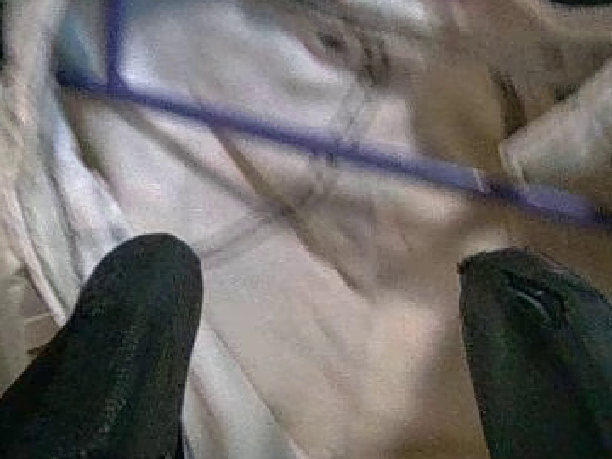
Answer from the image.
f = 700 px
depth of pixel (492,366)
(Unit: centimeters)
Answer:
About 8.9 centimeters.
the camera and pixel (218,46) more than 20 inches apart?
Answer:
no
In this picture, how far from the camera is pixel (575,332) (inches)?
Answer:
Roughly 2.9 inches.
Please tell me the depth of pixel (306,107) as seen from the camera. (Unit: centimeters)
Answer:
Close to 21.2 centimeters.
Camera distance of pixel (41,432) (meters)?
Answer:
The camera is 0.062 meters from pixel (41,432).
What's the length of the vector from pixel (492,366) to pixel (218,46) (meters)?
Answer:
That's roughly 0.150 meters.
